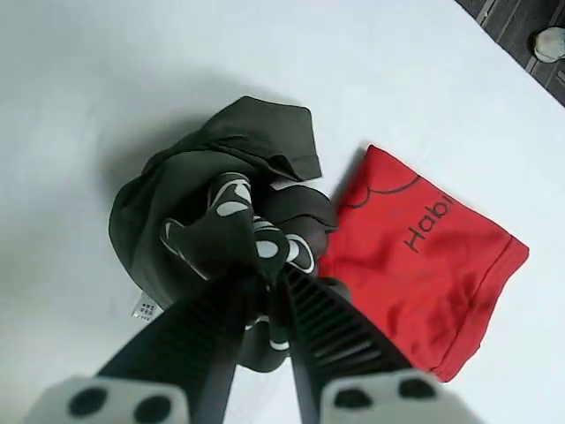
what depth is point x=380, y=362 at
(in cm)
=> 9cm.
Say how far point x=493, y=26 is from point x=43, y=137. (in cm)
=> 149cm.
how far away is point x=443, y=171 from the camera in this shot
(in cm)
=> 36cm.
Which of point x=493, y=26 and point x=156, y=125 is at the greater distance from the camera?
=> Point x=493, y=26.
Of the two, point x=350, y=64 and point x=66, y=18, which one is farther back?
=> Point x=350, y=64.
